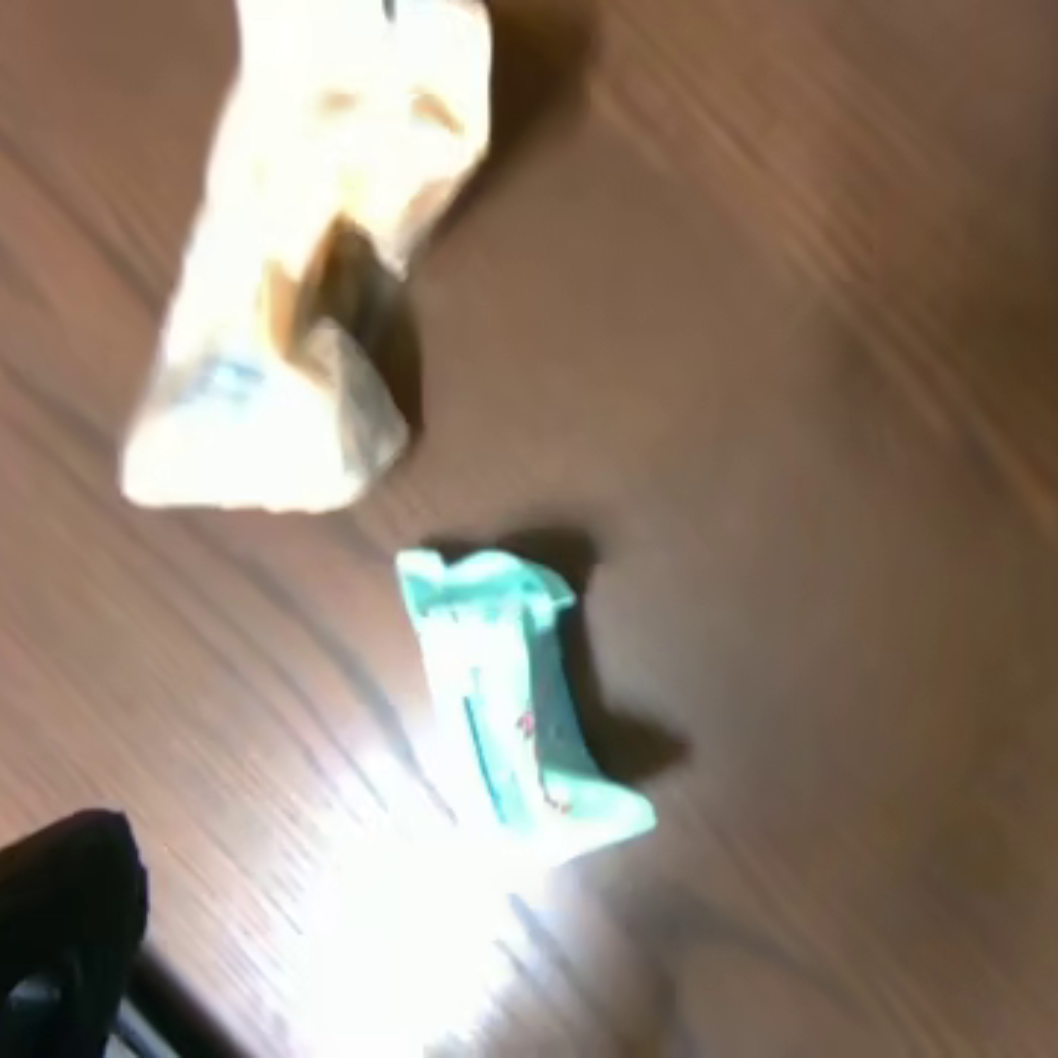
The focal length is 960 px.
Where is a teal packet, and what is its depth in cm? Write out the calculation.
Position in the image: (518, 706)
Edges: (469, 554), (577, 852)
Apparent size = sqrt((577 - 469)**2 + (852 - 554)**2) = 317 px
Real size ~ 11.6 cm
Depth = focal length * real size / apparent size = 960 * 11.6 / 317 = 35.1 cm
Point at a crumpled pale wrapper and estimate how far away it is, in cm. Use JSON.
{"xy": [301, 265], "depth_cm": 34.7}
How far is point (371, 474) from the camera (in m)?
0.366
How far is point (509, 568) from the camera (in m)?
0.352
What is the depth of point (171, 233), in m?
0.405
